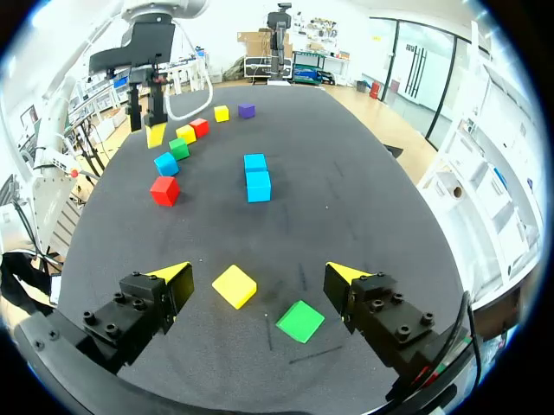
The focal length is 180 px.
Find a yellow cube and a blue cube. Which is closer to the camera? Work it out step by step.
Yellow cube: at (234, 284), depth ≈ 14.9 cm
Blue cube: at (258, 181), depth ≈ 23.5 cm
Depths: 14.9 < 23.5
Closer: yellow cube
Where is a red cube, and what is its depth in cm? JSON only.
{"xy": [164, 190], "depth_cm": 22.0}
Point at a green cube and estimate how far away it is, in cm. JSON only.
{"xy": [300, 322], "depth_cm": 12.8}
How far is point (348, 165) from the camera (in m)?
0.31
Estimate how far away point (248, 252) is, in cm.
20.3
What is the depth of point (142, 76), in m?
0.15
